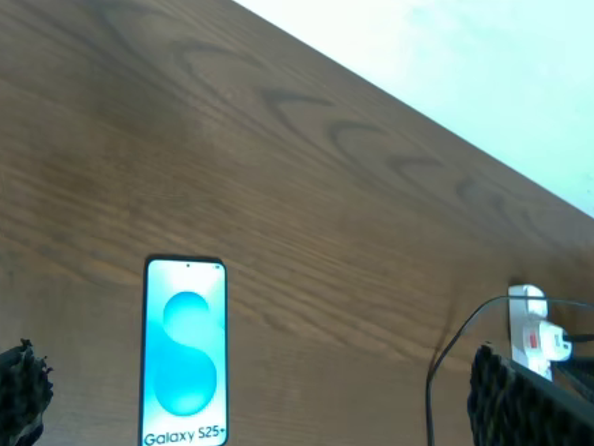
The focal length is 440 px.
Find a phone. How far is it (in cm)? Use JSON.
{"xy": [183, 386], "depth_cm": 36.7}
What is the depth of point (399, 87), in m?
0.603
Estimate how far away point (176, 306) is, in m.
0.381
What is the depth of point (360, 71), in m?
0.586
